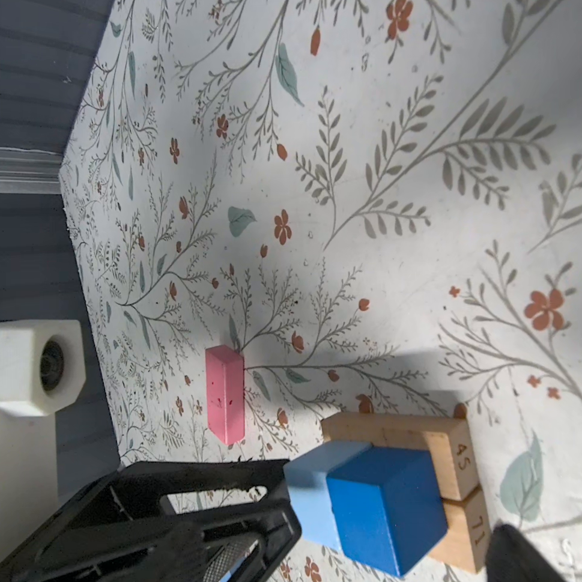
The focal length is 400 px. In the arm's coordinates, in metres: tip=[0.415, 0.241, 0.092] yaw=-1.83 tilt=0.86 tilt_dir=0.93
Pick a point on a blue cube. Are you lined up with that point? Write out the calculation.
Blue cube: at (384, 488)
Spot straight below the gripper: (501, 433)
Offset right in the picture ≈ -0.020 m
Offset up in the picture ≈ -0.011 m
Picture right, in the arm's axes = (cos(yaw), sin(yaw)) = (cos(-1.83), sin(-1.83)) = (-0.256, -0.967)
Picture up, in the arm's axes = (-sin(yaw), cos(yaw)) = (0.967, -0.256)
Move = offset right × picture right + offset up × picture up = -0.020 × (-0.256, -0.967) + (-0.011) × (0.967, -0.256) = (-0.006, 0.022) m
Goal = tip + move = (0.415, 0.241) + (-0.006, 0.022) = (0.409, 0.263) m
Distance to move = √((-0.006)² + 0.022²) = 0.023 m
Lined up (within 0.02 m)? 0.023 ≥ 0.02, so no
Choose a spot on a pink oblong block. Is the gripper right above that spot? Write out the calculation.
Pink oblong block: at (224, 360)
Spot straight below the gripper: (501, 433)
Offset right in the picture ≈ -0.187 m
Offset up in the picture ≈ -0.010 m, after correcting for the viewing angle (in raw pixels, the point is above the landing spot)
Picture right, in the arm's axes = (cos(yaw), sin(yaw)) = (cos(-1.83), sin(-1.83)) = (-0.256, -0.967)
Picture up, in the arm's axes = (-sin(yaw), cos(yaw)) = (0.967, -0.256)
Move = offset right × picture right + offset up × picture up = -0.187 × (-0.256, -0.967) + (-0.010) × (0.967, -0.256) = (0.038, 0.183) m
Goal = tip + move = (0.415, 0.241) + (0.038, 0.183) = (0.453, 0.424) m
Distance to move = √(0.038² + 0.183²) = 0.187 m
Lined up (within 0.02 m)? 0.187 ≥ 0.02, so no
